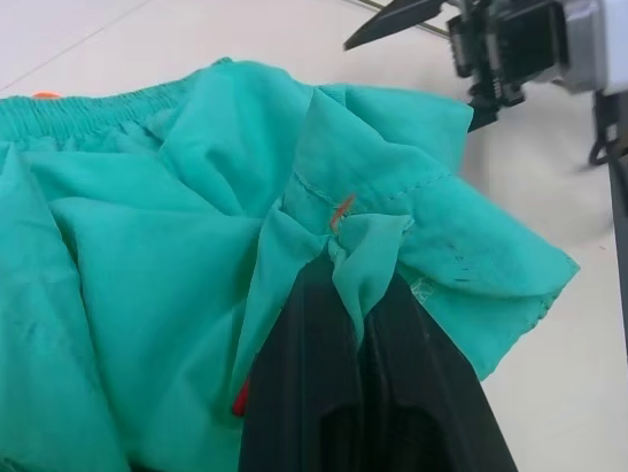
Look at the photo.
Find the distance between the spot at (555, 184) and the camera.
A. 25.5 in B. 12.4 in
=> B
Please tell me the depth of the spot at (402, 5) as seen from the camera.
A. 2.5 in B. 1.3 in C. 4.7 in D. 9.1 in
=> D
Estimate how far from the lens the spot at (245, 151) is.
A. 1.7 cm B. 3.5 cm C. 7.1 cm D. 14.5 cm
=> D
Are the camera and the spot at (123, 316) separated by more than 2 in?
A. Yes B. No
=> A
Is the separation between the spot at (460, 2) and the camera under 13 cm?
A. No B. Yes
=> A
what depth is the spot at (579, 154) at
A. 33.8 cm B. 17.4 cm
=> A
